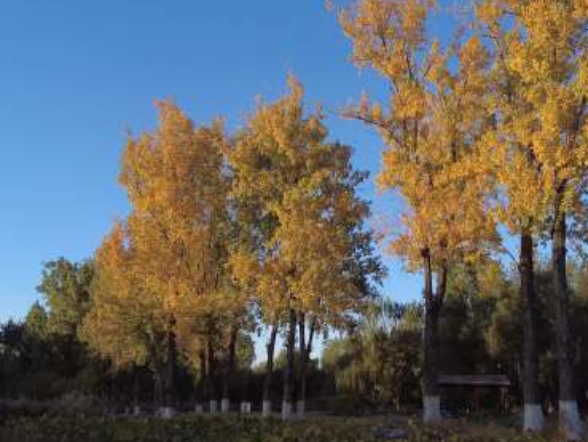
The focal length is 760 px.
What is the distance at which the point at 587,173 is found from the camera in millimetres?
19445

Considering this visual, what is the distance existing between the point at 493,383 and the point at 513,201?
2601cm

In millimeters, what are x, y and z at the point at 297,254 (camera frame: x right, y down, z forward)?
(121, 1167, 26697)

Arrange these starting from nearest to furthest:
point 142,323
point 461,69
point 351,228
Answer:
point 461,69 < point 351,228 < point 142,323

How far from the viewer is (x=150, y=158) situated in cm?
3190

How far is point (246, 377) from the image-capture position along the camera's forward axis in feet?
184

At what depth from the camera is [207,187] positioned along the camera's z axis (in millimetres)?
31923

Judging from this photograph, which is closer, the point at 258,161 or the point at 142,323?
the point at 258,161

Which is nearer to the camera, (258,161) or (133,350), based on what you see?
(258,161)

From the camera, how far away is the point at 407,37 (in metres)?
24.7

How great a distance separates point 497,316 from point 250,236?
2082 centimetres

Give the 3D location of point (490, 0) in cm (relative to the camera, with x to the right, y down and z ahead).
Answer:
(558, -627, 2151)

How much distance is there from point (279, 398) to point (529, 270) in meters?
35.9

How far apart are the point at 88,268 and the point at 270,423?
37.9m

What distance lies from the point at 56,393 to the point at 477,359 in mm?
27596

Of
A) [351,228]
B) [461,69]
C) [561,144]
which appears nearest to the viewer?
[561,144]

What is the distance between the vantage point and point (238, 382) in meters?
54.8

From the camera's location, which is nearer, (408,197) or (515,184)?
(515,184)

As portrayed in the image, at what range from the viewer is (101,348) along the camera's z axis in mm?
39444

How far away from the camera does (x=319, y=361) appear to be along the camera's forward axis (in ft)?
190

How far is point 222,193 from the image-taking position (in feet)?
106

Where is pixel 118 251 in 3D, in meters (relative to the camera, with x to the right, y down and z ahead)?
(-7.63, 1.32, 33.94)

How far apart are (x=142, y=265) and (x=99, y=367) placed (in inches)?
1017
